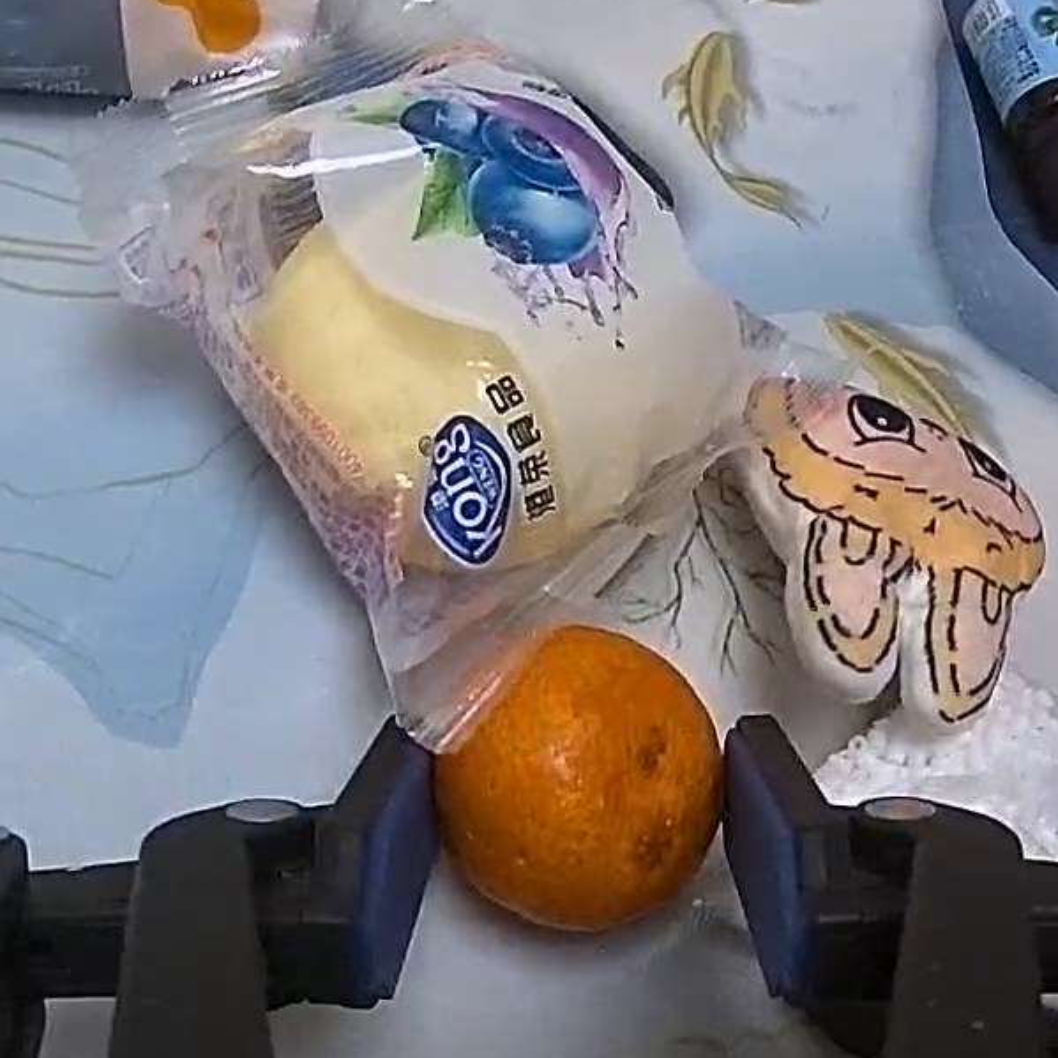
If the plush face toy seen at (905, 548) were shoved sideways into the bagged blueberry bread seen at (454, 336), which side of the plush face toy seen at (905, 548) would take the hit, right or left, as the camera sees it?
left
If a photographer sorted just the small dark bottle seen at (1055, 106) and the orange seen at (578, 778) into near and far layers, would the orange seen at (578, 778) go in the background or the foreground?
the foreground
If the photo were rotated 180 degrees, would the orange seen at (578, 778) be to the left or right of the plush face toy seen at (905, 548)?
right
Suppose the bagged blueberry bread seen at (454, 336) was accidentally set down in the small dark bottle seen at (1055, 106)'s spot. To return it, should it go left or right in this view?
left
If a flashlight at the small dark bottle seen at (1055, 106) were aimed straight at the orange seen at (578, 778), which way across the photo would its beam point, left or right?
left
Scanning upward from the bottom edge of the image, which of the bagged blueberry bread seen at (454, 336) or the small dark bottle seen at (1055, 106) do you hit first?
the bagged blueberry bread
